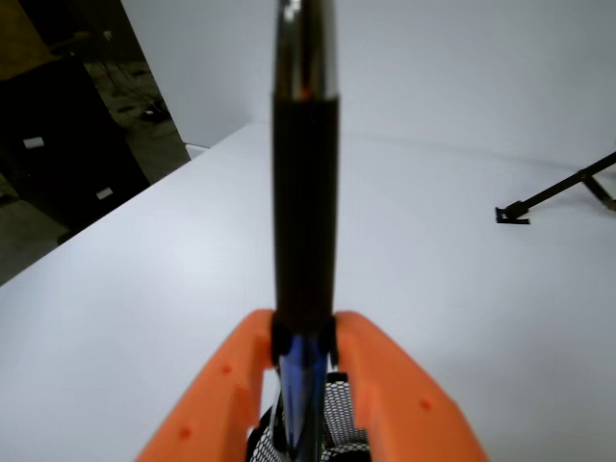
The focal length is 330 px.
The spot at 508,426 appears at a camera distance of 21 cm.
Given the spot at 438,234 and the spot at 39,138, the farther one from the lens is the spot at 39,138.
The spot at 524,307 is at a depth of 28 cm.
By my estimate, the spot at 561,293 is 28 cm from the camera.
